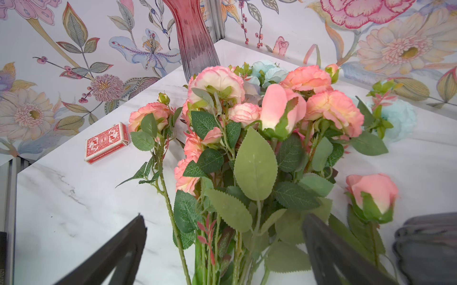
1. Would the fingers be to the left of the ribbed pink vase seen at x=199, y=55 in this picture?
no
2. From the camera's view, compared with the ribbed pink vase seen at x=199, y=55, is the coral rose seen at x=330, y=105 right or left?
right
3. If the ribbed pink vase seen at x=199, y=55 were picked up and set down at the red card box seen at x=110, y=140, which way would it have moved across the image: left or right?
left
4. If the robot picked up the red card box seen at x=110, y=140 and carried it to the coral rose seen at x=330, y=105, would that object end up farther from the camera or closer to it than where it started?
closer
5. For the gripper to avoid the ribbed pink vase seen at x=199, y=55, is the correct image-space direction down or up?
down
6. Which direction in the image, down or up, should the ribbed pink vase seen at x=199, y=55 be moved toward the coral rose seen at x=330, y=105?
down
